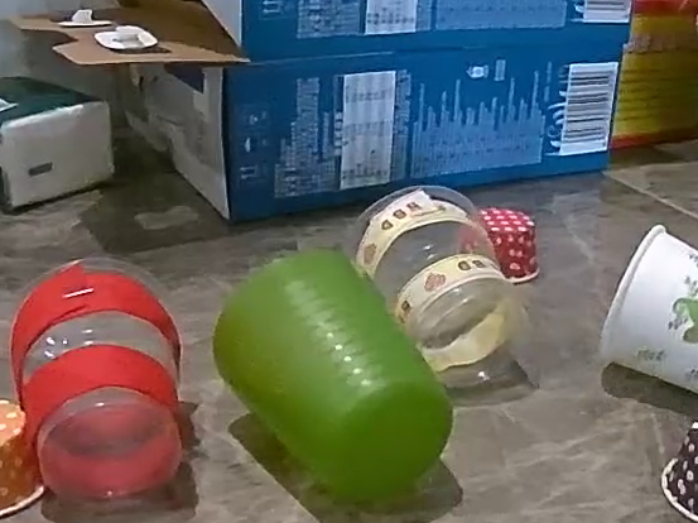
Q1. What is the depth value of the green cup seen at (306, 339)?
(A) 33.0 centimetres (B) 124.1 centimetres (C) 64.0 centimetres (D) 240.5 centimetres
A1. A

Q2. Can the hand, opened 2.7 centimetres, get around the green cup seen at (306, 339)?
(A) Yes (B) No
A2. B

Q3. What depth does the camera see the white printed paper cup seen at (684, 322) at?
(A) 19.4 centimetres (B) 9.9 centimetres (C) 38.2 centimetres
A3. C

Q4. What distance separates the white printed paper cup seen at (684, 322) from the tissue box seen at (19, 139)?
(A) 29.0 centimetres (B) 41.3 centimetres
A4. B

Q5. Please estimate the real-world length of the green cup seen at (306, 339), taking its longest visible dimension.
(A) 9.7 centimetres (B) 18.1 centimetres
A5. A

